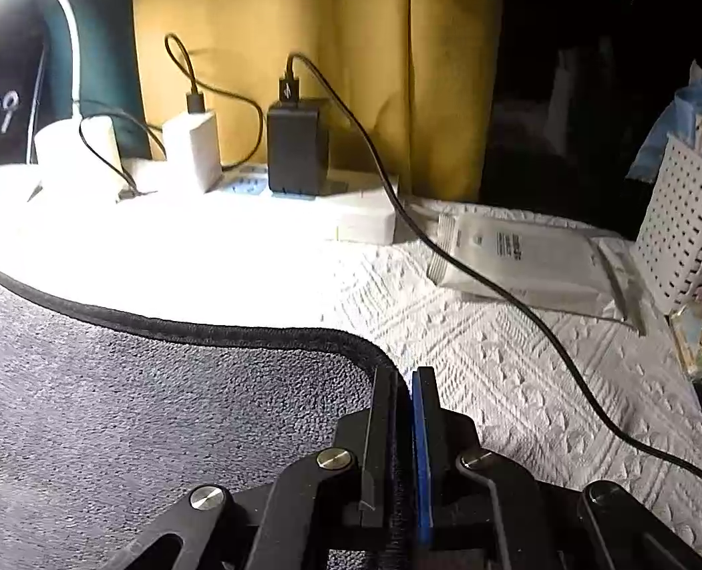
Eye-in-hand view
[request] Does the gap between the lens and the point at (639, 227) exceed 140 mm?
[a] Yes
[b] No
[reply] [a] Yes
[request] Give me the depth of the point at (595, 442).
[a] 165 mm
[b] 93 mm
[c] 293 mm
[d] 522 mm
[reply] [a] 165 mm
[request] Which one's further back, the point at (336, 135) or the point at (77, 292)?
[a] the point at (77, 292)
[b] the point at (336, 135)
[reply] [b] the point at (336, 135)
[request] What's farther from the viewpoint: the point at (252, 31) or the point at (122, 458)?
[a] the point at (252, 31)
[b] the point at (122, 458)
[reply] [a] the point at (252, 31)
[request] What distance is there between the point at (272, 160) and the point at (252, 31)?
[a] 62 mm
[b] 113 mm
[c] 208 mm
[d] 381 mm
[reply] [b] 113 mm
[request] So how far is the point at (336, 135) from the point at (595, 442)?
[a] 149 mm
[b] 288 mm
[c] 77 mm
[d] 39 mm
[reply] [b] 288 mm
[request] For this image, determine the depth of the point at (272, 160).
[a] 146 mm
[b] 553 mm
[c] 285 mm
[reply] [c] 285 mm
[request] If you stretched a string from the point at (77, 292) straight to the point at (639, 227), how long would it be?
[a] 331 mm
[b] 467 mm
[reply] [b] 467 mm
